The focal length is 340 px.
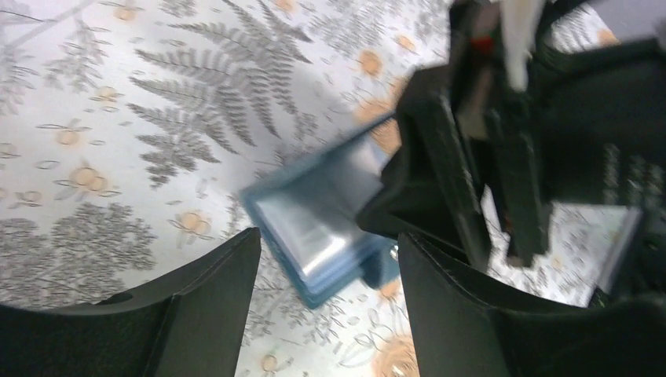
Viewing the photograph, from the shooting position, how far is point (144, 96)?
0.667 feet

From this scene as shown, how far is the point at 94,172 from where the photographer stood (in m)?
0.184

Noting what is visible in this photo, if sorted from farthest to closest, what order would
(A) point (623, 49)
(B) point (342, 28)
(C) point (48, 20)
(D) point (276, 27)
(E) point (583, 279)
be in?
1. (E) point (583, 279)
2. (B) point (342, 28)
3. (D) point (276, 27)
4. (C) point (48, 20)
5. (A) point (623, 49)

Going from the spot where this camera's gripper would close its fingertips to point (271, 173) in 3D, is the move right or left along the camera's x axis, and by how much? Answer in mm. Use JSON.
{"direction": "left", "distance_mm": 39}

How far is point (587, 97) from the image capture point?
10.1 cm

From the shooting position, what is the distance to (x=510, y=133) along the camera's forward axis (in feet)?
0.303

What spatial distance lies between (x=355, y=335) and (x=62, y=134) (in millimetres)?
206

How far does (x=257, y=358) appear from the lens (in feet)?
0.625

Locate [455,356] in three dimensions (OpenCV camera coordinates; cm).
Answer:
(2.9, 4.0, 8.1)

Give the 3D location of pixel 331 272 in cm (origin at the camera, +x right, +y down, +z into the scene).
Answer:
(-0.2, 5.0, 20.8)

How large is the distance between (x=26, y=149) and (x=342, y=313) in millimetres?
198

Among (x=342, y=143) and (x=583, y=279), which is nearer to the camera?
(x=342, y=143)

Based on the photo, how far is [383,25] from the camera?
0.287 m

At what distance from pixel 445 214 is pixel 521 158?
2.22 inches

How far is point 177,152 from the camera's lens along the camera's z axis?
0.664ft

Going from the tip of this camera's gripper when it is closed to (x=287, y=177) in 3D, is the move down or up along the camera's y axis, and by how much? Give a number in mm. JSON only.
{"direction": "up", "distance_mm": 29}

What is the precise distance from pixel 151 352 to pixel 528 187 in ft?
0.364

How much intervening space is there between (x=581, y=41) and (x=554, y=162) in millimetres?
396

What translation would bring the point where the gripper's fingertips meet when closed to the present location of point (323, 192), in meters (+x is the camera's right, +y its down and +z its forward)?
(-0.005, -0.018, 0.080)

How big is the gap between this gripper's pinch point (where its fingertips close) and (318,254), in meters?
0.071

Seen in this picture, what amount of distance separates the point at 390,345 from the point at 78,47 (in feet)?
0.869

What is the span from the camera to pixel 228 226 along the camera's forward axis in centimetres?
20.3

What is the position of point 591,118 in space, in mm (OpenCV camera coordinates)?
(77, -22, 100)

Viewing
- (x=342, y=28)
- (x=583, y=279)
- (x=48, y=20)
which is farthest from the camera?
(x=583, y=279)

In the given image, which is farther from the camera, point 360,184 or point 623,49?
point 360,184

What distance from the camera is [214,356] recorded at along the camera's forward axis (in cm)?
9.3

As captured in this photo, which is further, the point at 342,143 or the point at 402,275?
the point at 342,143
